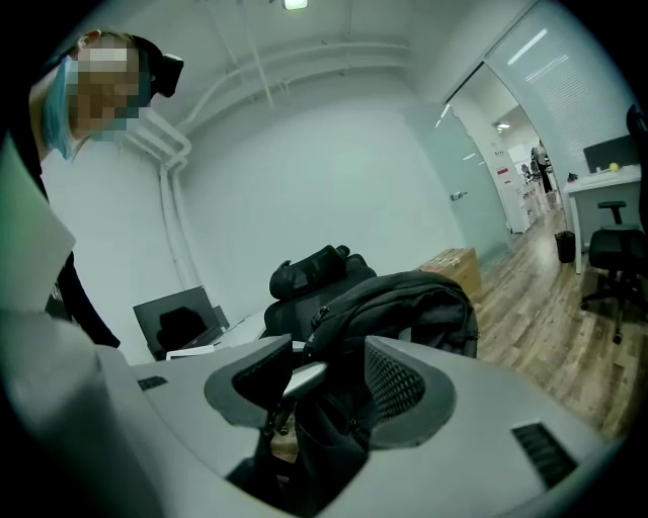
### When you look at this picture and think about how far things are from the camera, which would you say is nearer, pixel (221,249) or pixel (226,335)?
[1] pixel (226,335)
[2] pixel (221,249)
1

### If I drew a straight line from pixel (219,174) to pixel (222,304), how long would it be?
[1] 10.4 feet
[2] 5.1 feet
2

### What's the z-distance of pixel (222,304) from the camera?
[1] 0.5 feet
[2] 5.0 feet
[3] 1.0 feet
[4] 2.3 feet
2

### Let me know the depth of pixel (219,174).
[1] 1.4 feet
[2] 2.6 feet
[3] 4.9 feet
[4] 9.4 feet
3

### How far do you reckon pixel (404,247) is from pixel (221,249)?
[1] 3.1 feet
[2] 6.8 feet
2

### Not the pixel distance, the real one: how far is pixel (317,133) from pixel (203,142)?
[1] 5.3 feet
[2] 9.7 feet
1

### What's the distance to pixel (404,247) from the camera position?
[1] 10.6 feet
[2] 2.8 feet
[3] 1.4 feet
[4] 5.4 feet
4

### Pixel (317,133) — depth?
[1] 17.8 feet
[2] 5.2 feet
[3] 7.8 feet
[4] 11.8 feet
2

